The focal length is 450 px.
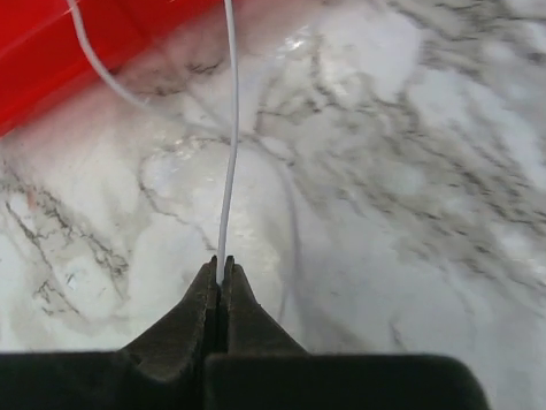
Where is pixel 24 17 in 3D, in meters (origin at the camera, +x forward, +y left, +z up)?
(0.231, 0.132, 0.099)

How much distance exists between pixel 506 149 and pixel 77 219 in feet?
0.616

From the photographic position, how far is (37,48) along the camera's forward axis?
0.177 metres

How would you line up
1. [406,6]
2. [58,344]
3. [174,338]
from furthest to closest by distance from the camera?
[58,344] → [406,6] → [174,338]

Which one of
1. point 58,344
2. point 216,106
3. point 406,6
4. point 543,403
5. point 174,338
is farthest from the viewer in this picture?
point 58,344

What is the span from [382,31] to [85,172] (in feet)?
0.488

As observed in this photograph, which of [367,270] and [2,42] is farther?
[2,42]

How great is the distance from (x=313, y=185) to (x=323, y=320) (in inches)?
2.08

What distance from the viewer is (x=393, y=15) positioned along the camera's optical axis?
6.88 inches

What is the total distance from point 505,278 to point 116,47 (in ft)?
0.551

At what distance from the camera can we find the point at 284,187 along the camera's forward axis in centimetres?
18.4

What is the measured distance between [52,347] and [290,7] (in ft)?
0.642

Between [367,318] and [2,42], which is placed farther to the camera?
[2,42]

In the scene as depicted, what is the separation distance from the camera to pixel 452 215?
16.4cm

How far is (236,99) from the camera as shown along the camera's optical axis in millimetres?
191

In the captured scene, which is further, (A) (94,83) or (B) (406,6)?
(A) (94,83)

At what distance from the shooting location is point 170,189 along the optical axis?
20.1 cm

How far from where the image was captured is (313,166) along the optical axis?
0.595ft

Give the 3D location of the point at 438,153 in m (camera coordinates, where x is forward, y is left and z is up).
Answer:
(0.167, -0.059, 0.018)

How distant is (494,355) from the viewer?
15.7 centimetres

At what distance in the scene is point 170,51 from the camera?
20.5cm

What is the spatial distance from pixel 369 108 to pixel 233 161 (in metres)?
0.058

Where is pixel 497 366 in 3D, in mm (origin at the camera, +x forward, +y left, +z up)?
(157, -76, -55)
